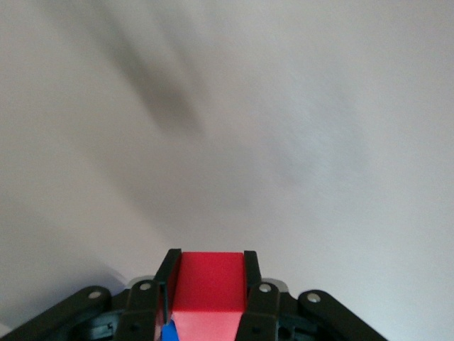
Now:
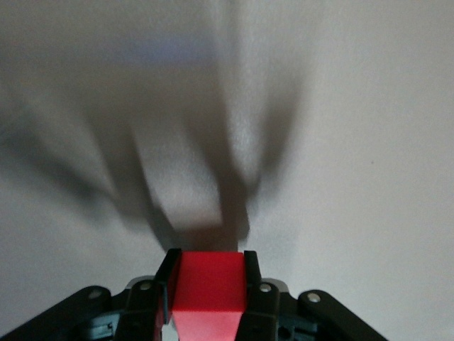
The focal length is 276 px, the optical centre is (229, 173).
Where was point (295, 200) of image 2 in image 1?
[325, 286]
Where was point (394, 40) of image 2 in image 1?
[334, 246]
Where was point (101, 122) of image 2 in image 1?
hidden
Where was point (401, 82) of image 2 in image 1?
[345, 252]
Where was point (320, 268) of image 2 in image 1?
[354, 306]
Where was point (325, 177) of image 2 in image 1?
[333, 278]
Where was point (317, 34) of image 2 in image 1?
[308, 250]
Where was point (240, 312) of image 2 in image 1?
moved
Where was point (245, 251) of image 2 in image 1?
on the gripper
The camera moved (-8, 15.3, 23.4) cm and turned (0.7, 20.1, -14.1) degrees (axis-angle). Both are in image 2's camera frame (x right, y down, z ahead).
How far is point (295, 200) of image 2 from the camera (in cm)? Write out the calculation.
Same point in image 1: (325, 286)
Lens distortion: small
Corrected for the turn = (325, 286) rotated by (-0.7, -20.1, 14.1) degrees = (196, 293)
Shift in x = 196 - 295 = -99 px
Pixels from centre = 196 - 229 = -33 px
Depth = (focal length * move right - pixels from centre * move ahead) / shift = (276 * (-8) - (-33) * 23.4) / (-99) = (-2208 - (-772.2)) / (-99) = -1435.8 / (-99) = 14.5 cm
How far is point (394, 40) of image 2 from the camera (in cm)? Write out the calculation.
Same point in image 1: (334, 246)
Lens distortion: small
Corrected for the turn = (334, 246) rotated by (-0.7, -20.1, 14.1) degrees = (214, 256)
Shift in y = 256 - 40 = 216 px
Pixels from centre = 256 - 173 = 83 px
Depth = (focal length * move down - pixels from centre * move ahead) / shift = (276 * 15.3 - 83 * 23.4) / 216 = (4222.8 - 1942.2) / 216 = 2280.6 / 216 = 10.6 cm
